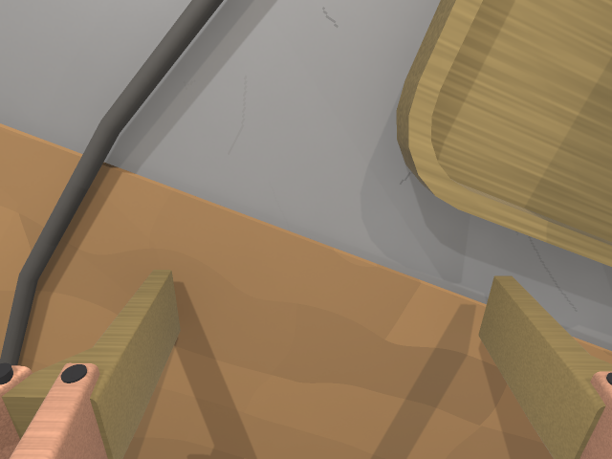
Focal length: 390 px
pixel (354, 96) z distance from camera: 11 centimeters
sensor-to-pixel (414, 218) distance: 12 centimeters
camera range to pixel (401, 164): 12 centimeters
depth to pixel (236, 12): 10 centimeters
